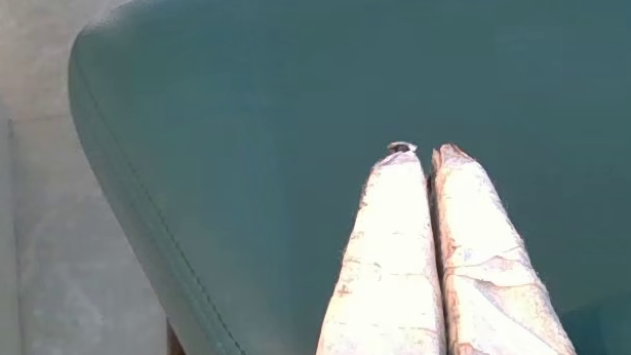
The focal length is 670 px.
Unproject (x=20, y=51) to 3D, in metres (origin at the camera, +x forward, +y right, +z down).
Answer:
(1.368, -0.582, -0.248)

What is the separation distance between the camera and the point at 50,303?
0.97 meters

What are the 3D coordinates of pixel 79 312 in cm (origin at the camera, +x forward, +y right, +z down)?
(96.0, -33.3, 19.3)

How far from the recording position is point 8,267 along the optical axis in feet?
3.14

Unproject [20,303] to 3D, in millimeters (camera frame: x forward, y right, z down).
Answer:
(966, -418, 180)

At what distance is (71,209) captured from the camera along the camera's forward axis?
1.09 metres

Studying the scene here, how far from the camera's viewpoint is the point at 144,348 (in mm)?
926

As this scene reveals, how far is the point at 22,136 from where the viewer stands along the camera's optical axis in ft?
3.94

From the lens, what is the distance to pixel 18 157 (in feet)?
3.82

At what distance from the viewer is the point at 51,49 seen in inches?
54.18

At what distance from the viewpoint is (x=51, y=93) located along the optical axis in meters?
1.28

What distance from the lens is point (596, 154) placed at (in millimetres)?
332
